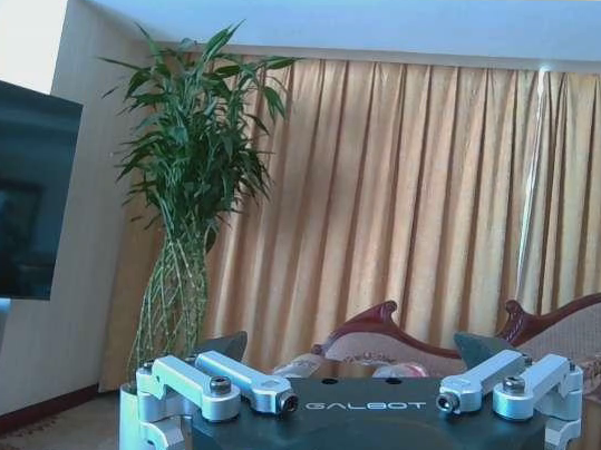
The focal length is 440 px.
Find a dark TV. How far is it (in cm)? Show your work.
Location: (23, 129)
Edge pixels: (26, 89), (26, 297)
Size in pixels = 297 - 89 = 208 px
Real size ≈ 93.3 cm
Depth = focal length * real size / size in pixels = 440 * 93.3 / 208 = 197.4 cm
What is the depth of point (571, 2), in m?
1.831
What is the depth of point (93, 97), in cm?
247.1
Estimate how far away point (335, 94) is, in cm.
277.8
